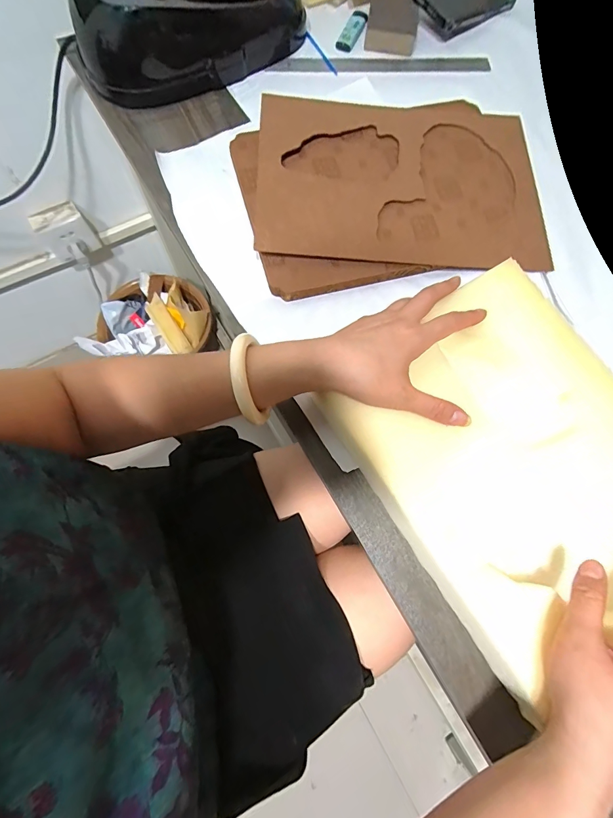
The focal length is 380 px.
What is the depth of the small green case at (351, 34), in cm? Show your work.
Edges: (363, 11), (341, 51)
Real size ≈ 6.6 cm
Size in pixels = √((363 - 341)² + (51 - 11)²) = 46 px
Depth = focal length × real size / size in pixels = 380 × 6.6 / 46 = 54.5 cm
